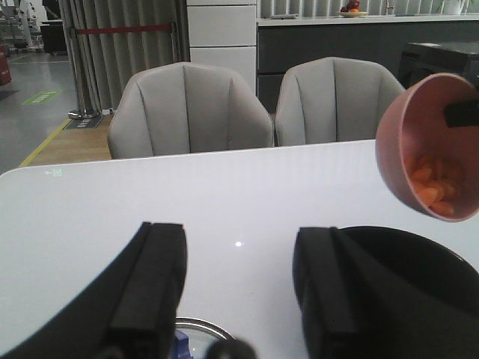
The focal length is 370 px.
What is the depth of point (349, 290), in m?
0.088
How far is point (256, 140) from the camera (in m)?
1.123
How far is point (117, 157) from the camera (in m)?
1.031
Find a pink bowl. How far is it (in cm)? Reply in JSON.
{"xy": [413, 129], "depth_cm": 38.3}
